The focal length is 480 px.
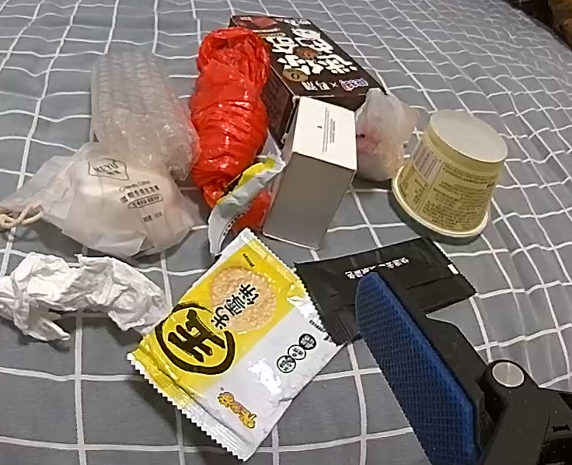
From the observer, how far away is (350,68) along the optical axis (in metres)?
0.403

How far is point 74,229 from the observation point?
252mm

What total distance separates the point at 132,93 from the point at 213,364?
0.665ft

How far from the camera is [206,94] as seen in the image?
33.2 centimetres

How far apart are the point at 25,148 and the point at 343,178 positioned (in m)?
0.226

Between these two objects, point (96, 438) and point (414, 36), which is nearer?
point (96, 438)

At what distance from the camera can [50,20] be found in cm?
45.5

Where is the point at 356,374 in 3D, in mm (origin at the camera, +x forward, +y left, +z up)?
(255, -41, -78)

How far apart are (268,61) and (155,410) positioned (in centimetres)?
27.8

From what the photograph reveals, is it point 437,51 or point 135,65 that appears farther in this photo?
point 437,51

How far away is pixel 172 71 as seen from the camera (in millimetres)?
430

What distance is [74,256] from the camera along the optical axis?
0.266 metres

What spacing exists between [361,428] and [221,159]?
18.5 centimetres

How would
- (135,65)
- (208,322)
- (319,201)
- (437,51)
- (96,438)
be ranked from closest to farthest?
(96,438) → (208,322) → (319,201) → (135,65) → (437,51)

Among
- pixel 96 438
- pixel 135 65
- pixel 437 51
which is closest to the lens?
pixel 96 438

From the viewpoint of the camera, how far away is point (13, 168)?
0.959 feet

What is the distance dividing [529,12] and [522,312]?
2.896ft

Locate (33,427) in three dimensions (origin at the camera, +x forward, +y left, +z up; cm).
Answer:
(19.8, 11.4, -10.1)

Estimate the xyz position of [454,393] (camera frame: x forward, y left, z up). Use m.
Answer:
(0.080, -0.031, -0.029)

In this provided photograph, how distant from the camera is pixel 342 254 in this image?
318 mm

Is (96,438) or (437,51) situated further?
(437,51)

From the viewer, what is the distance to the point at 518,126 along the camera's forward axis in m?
0.513
